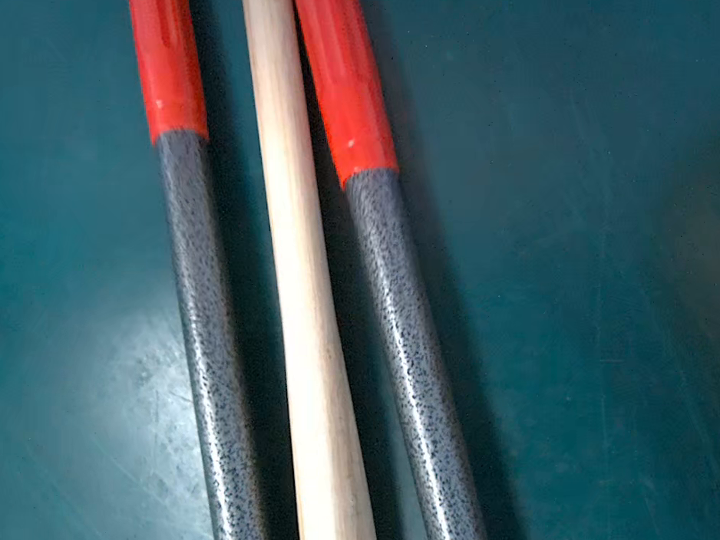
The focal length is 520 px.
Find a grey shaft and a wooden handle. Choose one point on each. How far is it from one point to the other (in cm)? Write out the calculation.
Grey shaft: pixel (374, 192), depth ≈ 20.8 cm
Wooden handle: pixel (338, 537), depth ≈ 19.5 cm
Offset across the image ≈ 12.6 cm
Depth offset = 20.8 - 19.5 = 1.3 cm
Total distance = √(offset across the image² + depth offset²) = √(12.6² + 1.3²) = 12.7 cm
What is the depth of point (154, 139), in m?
0.225
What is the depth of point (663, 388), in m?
0.196
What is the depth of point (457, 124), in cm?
22.1
